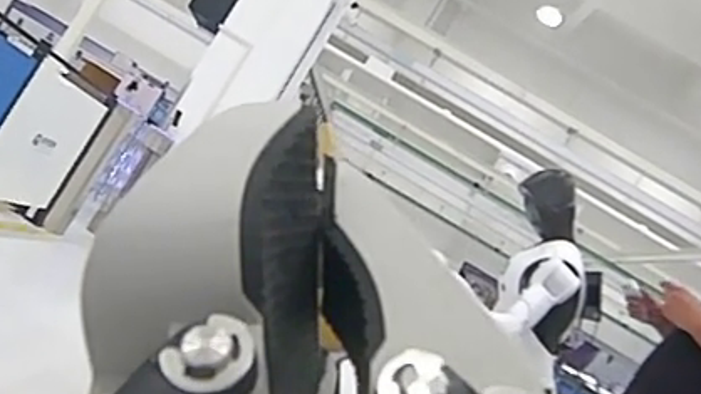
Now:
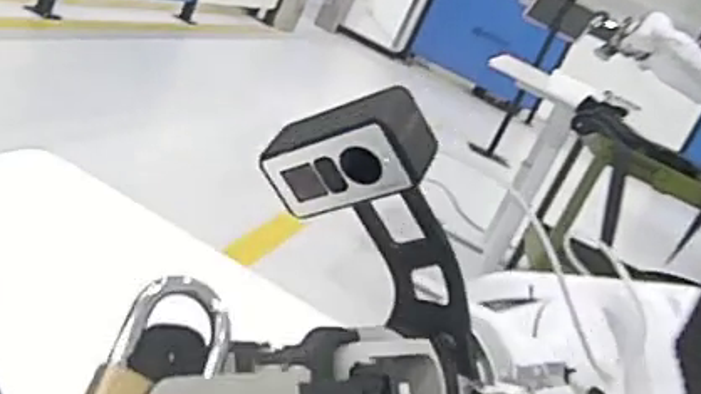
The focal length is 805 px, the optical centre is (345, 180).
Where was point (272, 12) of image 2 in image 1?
[43, 212]
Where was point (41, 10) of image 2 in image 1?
out of view
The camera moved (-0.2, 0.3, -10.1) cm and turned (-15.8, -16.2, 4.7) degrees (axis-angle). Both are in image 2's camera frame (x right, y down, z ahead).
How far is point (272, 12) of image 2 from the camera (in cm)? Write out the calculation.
Same point in image 1: (43, 212)
Lens distortion: small
Without the rotation = (43, 212) rotated by (15.8, 16.2, -4.7) degrees = (275, 5)
Disparity in y = 5 - 12 = -7 px, too small to triangulate
Depth by eye: about 568.0 cm
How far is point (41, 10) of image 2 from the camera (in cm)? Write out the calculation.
Same point in image 1: out of view, so can't triangulate
Depth by eye: about 353.6 cm
